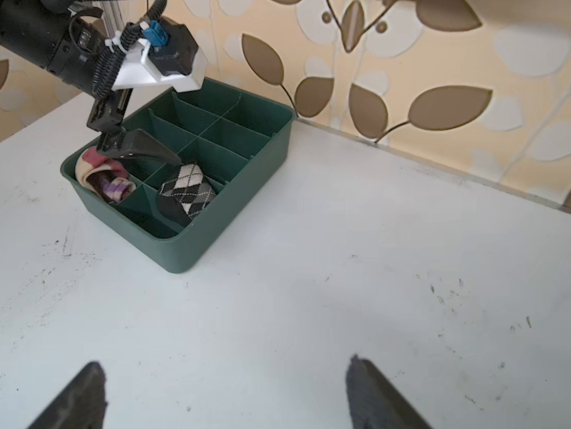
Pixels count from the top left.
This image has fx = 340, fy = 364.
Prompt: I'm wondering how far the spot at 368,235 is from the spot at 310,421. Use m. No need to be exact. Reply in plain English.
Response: The distance separating the spot at 310,421 and the spot at 368,235 is roughly 0.24 meters.

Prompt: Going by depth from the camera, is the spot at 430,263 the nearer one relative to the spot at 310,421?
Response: no

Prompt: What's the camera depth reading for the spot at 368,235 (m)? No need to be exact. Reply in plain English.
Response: In this image, the depth of the spot at 368,235 is roughly 0.51 meters.

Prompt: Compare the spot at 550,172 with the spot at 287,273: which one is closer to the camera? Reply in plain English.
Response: Looking at the spot at 550,172 and the spot at 287,273, what sits nearer the lens is the spot at 287,273.

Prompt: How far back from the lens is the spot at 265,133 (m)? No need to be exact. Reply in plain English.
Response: The z-distance from the camera to the spot at 265,133 is 0.59 meters.

